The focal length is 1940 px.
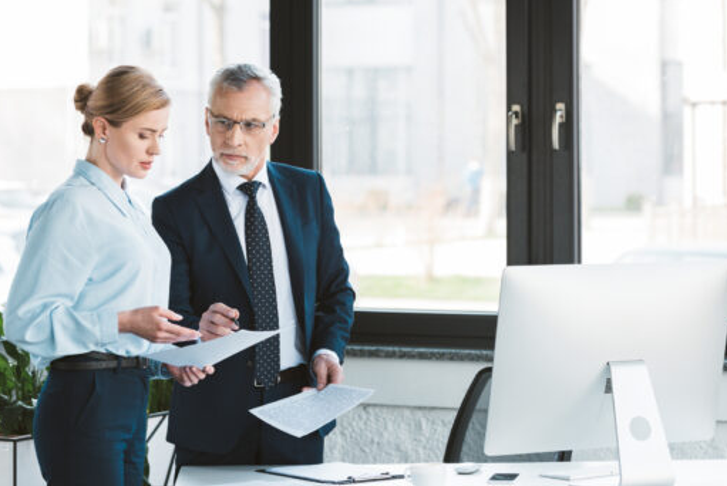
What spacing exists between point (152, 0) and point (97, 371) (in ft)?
9.68

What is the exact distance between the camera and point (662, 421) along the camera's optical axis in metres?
3.71

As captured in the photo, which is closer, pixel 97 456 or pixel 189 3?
pixel 97 456

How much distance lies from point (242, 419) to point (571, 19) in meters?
2.20

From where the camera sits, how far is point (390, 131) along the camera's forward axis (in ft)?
20.7

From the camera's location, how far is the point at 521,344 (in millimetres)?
3550

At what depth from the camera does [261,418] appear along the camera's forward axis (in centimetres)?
383

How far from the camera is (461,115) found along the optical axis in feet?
20.3

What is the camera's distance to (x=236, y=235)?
440 centimetres

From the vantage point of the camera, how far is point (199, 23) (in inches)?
259

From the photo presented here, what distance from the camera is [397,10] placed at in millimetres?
6270

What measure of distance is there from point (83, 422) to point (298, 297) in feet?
2.45

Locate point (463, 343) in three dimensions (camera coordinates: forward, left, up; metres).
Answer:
(6.11, -0.31, -0.32)

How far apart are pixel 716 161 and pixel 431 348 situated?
106 centimetres

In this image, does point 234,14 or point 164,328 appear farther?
point 234,14

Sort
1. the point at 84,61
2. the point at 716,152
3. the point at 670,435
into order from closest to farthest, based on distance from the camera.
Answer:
the point at 670,435 → the point at 716,152 → the point at 84,61

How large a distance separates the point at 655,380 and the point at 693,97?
2.27 m

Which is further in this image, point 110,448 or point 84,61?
point 84,61

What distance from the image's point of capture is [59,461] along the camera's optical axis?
3872mm

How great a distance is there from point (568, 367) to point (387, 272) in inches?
109

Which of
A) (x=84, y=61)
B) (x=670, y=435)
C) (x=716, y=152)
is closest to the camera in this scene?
(x=670, y=435)

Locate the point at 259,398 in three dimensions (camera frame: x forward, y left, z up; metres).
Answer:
(4.29, 0.23, -0.35)

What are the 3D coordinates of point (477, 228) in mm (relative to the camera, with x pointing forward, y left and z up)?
(6173, -363, 48)
